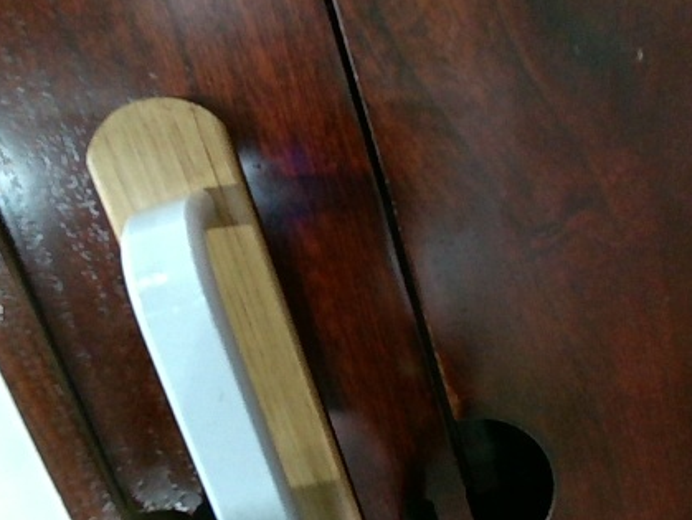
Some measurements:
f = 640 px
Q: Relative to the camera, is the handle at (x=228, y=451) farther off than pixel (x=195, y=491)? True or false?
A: False
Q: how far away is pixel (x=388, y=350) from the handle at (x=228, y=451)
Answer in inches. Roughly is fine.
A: approx 2 in
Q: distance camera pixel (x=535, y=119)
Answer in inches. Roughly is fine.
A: Close to 5 in.
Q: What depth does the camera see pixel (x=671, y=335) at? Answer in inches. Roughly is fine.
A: That's 6 in.
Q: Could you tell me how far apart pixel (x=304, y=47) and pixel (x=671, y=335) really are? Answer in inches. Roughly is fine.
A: Roughly 4 in in a straight line.
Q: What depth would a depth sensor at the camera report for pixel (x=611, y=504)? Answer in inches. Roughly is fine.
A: Somewhere near 6 in.
